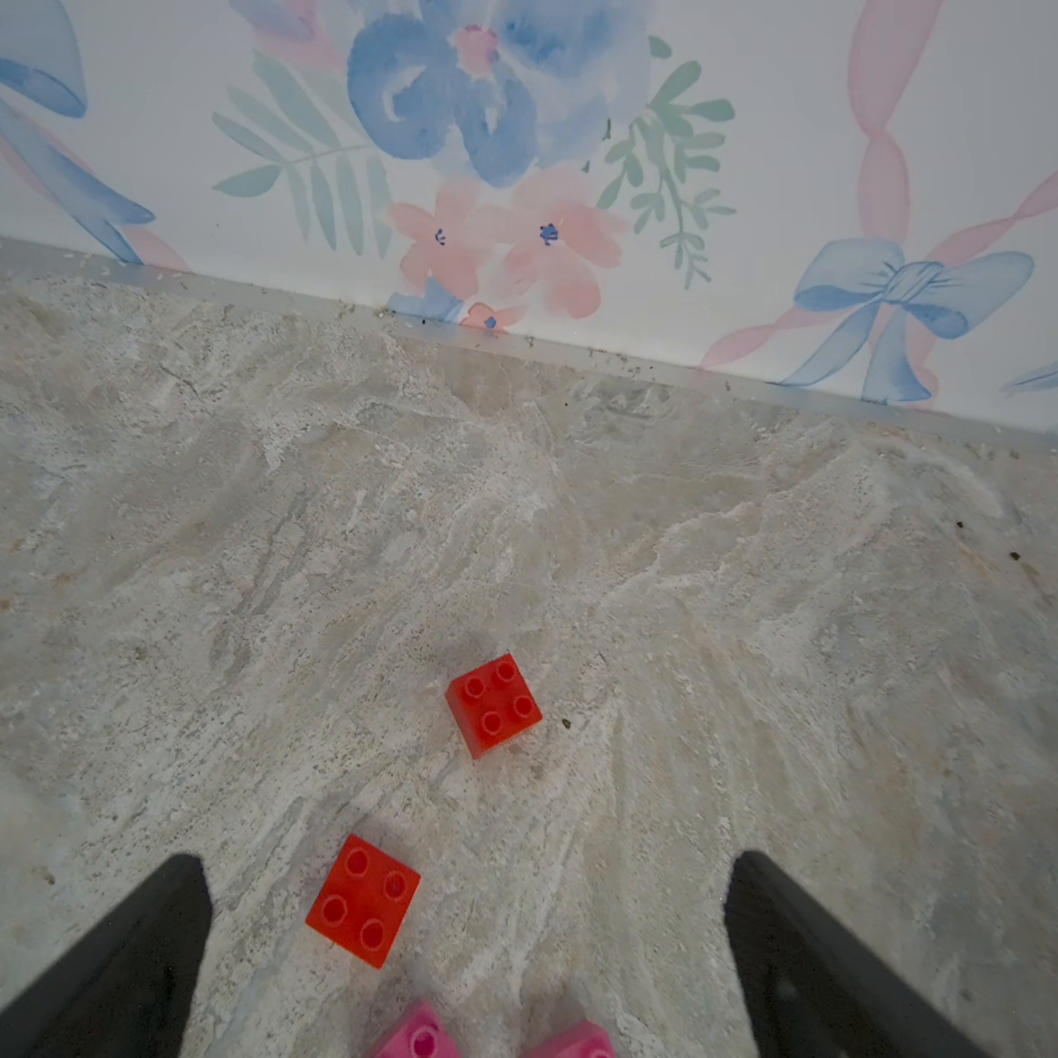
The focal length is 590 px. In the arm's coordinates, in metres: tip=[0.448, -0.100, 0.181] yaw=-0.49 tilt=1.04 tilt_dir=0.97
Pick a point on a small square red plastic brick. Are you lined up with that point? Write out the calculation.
Small square red plastic brick: at (361, 905)
Spot straight below the gripper: (397, 908)
Offset right in the image ≈ -0.013 m
Offset up in the image ≈ 0.001 m
Image right, in the arm's axes = (cos(yaw), sin(yaw)) = (cos(-0.49), sin(-0.49)) = (0.882, -0.471)
Image up, in the arm's axes = (-sin(yaw), cos(yaw)) = (0.471, 0.882)
Move = offset right × image right + offset up × image up = -0.013 × (0.882, -0.471) + 0.001 × (0.471, 0.882) = (-0.011, 0.007) m
Goal = tip + move = (0.448, -0.100) + (-0.011, 0.007) = (0.437, -0.093) m
Distance to move = √((-0.011)² + 0.007²) = 0.013 m
Lined up (within 0.02 m)? 0.013 < 0.02, so yes
